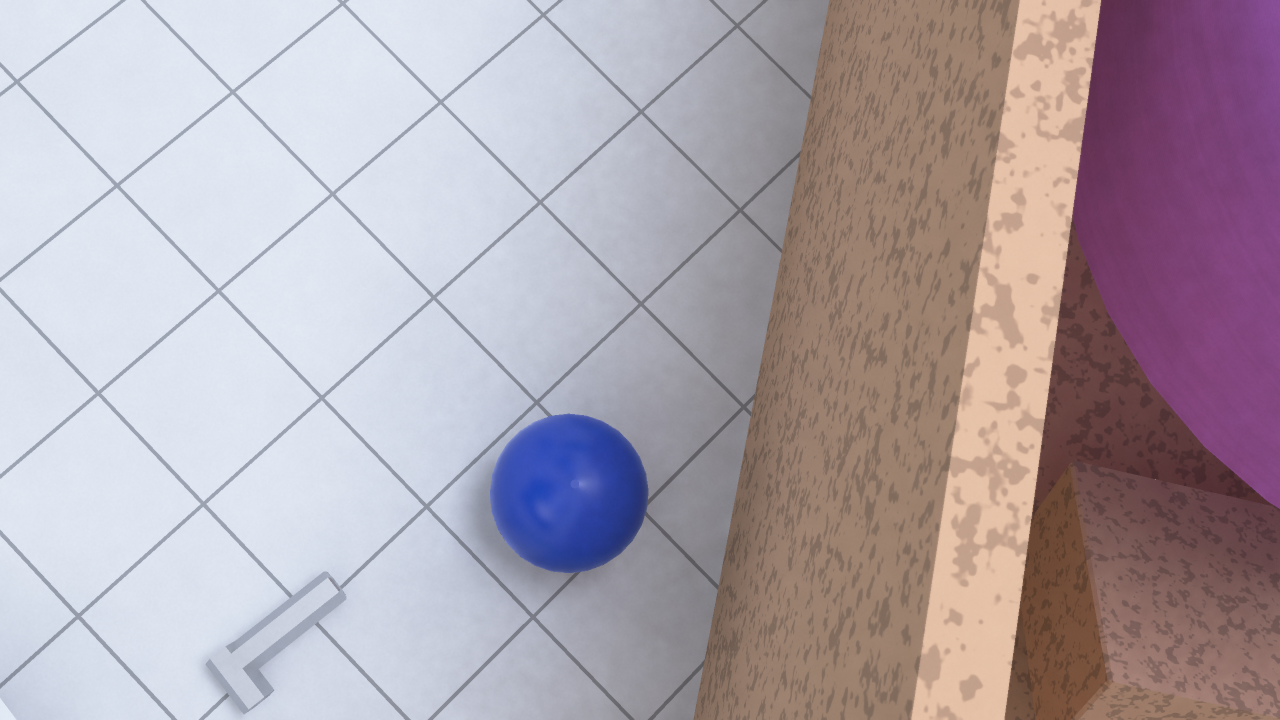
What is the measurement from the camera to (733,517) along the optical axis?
344mm

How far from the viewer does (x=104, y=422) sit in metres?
0.33

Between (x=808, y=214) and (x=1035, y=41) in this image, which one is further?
(x=808, y=214)

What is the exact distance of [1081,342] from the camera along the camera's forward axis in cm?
36.6

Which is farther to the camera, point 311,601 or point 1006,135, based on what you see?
point 311,601

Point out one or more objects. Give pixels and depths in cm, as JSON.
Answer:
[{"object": "ball", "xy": [569, 493], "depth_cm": 30.3}]

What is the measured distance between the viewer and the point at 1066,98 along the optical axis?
194 millimetres

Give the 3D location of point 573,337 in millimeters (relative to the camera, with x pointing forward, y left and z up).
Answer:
(352, 18, 6)

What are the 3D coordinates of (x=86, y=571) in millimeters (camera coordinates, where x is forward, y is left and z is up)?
(324, 140, -53)

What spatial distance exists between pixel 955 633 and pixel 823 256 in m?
0.14

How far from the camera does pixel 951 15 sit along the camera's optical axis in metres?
0.24

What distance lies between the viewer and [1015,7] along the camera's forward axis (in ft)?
0.65

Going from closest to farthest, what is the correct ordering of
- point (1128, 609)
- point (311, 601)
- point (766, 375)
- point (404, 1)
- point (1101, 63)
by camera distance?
point (1101, 63) < point (1128, 609) < point (311, 601) < point (766, 375) < point (404, 1)

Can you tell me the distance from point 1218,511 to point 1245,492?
0.05 metres

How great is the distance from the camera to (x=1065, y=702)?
11.75 inches

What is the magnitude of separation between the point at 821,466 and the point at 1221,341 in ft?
0.26

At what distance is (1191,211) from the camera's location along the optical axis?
23.1 cm

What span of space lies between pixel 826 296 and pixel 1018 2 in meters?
0.10
